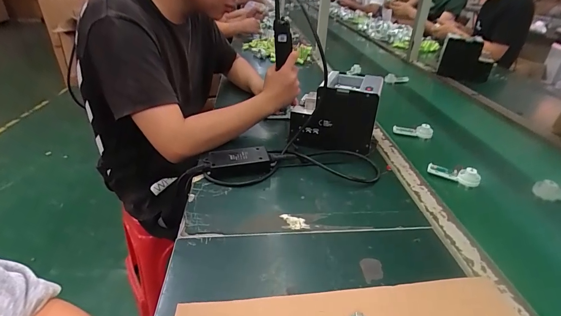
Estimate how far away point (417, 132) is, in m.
0.77
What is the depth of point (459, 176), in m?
0.60
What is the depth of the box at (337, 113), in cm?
69.5
